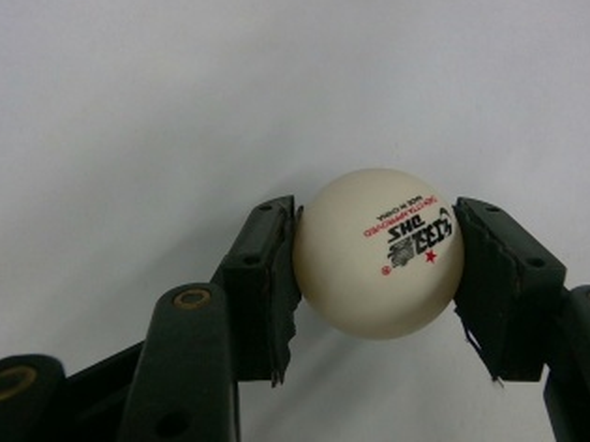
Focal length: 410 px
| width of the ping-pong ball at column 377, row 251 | 3.3 cm |
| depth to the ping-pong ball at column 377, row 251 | 7.0 cm |
